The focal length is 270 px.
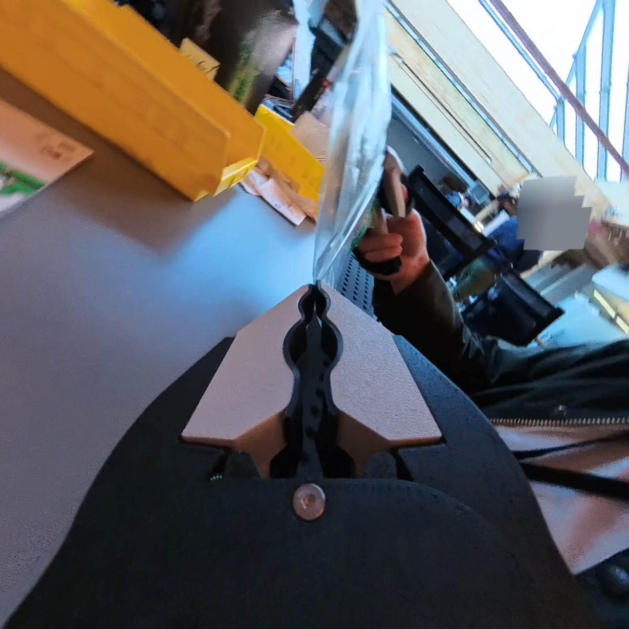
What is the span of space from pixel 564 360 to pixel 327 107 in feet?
4.992

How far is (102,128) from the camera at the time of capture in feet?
1.049

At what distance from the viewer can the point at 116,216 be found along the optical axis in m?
0.262

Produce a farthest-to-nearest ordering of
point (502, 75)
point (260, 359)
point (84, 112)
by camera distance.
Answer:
point (502, 75) > point (84, 112) > point (260, 359)

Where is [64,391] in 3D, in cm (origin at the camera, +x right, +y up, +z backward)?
(-13.8, -4.2, -15.4)

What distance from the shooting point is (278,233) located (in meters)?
0.480

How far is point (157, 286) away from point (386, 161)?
0.235 meters

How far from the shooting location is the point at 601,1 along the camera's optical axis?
12.909 ft

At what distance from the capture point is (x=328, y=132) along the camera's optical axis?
0.752 m

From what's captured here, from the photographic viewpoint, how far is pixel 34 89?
11.95 inches

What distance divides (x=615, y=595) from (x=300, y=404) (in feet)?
0.808

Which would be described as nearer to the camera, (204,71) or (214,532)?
(214,532)

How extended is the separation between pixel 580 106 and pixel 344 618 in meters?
7.445

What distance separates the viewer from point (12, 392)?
0.141 meters

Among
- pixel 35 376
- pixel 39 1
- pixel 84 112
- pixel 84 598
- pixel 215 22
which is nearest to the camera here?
pixel 84 598

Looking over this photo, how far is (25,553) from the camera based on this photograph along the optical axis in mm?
114

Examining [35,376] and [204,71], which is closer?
[35,376]

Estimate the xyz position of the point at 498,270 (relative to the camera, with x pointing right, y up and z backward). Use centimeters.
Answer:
(149.4, 36.7, -220.4)

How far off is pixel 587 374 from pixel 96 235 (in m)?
0.533

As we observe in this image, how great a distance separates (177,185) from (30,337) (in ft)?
0.864

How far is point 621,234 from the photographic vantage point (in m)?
4.888

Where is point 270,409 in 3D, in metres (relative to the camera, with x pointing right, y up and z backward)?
(-0.011, -0.024, -0.072)

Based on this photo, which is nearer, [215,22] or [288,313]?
[288,313]
